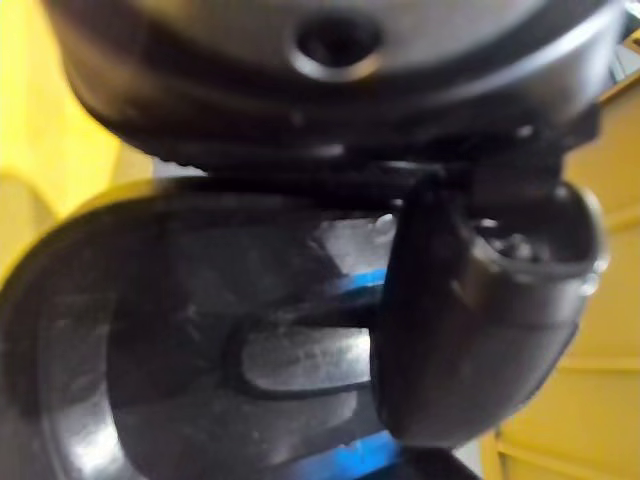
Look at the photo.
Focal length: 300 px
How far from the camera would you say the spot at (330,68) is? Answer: about 4.1 cm
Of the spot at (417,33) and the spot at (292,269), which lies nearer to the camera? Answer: the spot at (417,33)
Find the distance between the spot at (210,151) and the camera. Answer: about 5.0 cm
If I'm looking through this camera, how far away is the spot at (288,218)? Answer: about 7.7 cm
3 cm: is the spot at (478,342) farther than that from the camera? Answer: yes
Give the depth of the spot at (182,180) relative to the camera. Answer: about 7.2 cm
